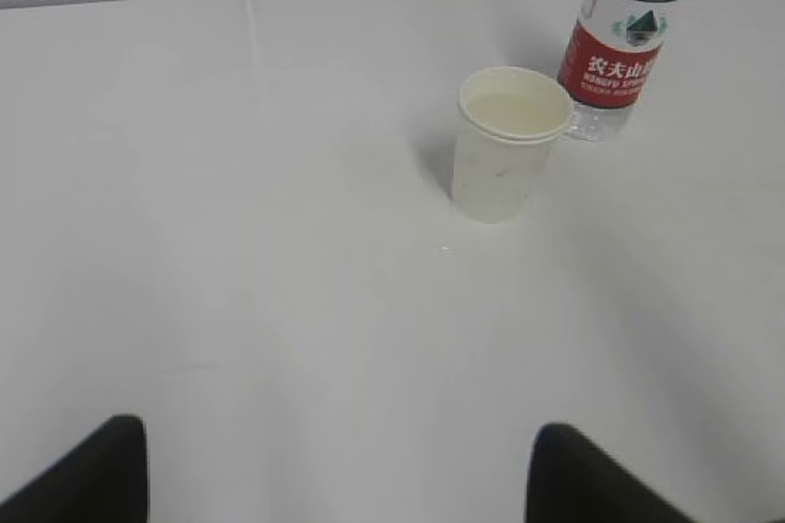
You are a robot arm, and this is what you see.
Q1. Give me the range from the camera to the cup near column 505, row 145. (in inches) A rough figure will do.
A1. 17

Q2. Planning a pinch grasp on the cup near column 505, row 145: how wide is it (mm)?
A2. 61

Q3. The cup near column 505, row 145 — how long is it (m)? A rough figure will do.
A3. 0.10

